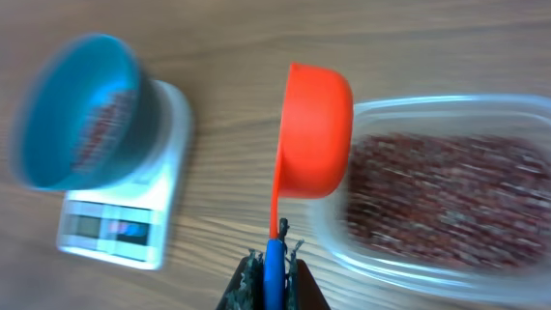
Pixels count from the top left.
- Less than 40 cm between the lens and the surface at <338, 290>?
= yes
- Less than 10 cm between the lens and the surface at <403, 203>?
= no
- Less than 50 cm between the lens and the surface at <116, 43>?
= yes
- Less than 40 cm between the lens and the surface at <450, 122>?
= yes
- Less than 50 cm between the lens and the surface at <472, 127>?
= yes
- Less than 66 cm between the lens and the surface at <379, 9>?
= yes
